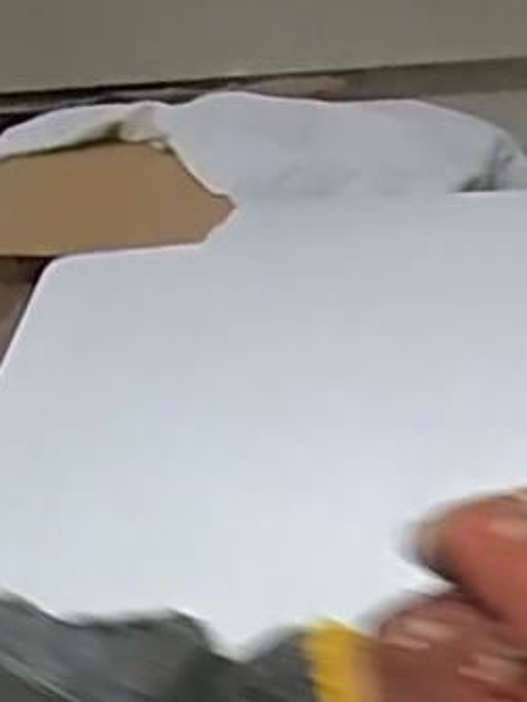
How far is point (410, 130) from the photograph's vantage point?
117.2 cm

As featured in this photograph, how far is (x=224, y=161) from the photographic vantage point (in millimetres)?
1122

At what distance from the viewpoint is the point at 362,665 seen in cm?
20.7

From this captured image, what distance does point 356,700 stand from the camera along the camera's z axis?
0.667 feet

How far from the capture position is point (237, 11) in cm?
189.1

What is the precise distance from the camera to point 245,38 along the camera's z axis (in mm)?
1934

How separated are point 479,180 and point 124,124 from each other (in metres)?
0.354

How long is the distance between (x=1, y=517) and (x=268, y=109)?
560mm

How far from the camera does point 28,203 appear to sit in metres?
1.163

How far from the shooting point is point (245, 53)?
1.964 metres

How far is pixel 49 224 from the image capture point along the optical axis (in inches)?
45.62

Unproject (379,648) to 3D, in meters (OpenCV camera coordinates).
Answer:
(0.019, 0.050, 0.208)

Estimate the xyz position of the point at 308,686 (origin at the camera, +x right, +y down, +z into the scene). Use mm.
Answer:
(7, 56, 206)

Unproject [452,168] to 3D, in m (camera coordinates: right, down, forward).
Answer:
(0.172, -0.168, 1.144)
